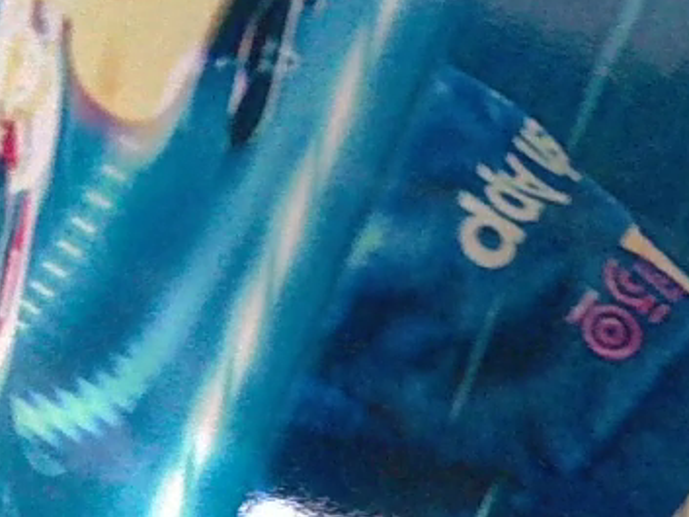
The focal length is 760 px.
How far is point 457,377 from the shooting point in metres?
0.10

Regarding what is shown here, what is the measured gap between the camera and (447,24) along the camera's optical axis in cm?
9.8

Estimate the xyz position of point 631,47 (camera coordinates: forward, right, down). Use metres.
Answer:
(0.089, 0.033, -0.024)

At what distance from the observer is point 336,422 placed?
11.0cm

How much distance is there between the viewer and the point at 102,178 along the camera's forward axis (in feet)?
0.42

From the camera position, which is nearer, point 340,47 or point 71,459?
point 340,47

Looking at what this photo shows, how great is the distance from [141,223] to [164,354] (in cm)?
2.1

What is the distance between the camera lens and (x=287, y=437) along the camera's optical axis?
0.11 meters

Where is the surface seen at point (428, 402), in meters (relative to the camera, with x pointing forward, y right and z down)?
(0.103, 0.012, 0.020)

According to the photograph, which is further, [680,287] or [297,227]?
[297,227]

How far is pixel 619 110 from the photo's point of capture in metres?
0.09

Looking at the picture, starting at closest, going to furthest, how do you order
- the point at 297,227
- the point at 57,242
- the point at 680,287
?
the point at 680,287, the point at 297,227, the point at 57,242

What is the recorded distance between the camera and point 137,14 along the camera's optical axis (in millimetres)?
122

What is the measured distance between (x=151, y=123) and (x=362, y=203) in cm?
3.9

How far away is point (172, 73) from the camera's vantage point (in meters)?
0.12

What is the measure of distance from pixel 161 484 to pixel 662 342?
84mm

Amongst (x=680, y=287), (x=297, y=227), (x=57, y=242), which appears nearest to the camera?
(x=680, y=287)

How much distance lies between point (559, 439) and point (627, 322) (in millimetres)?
18

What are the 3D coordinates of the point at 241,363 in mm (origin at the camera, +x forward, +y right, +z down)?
(117, -16, 16)

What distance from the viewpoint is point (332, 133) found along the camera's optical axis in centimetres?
10.7

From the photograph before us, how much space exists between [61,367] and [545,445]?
0.09 meters

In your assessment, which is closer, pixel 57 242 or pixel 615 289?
pixel 615 289

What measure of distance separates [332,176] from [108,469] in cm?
6.7
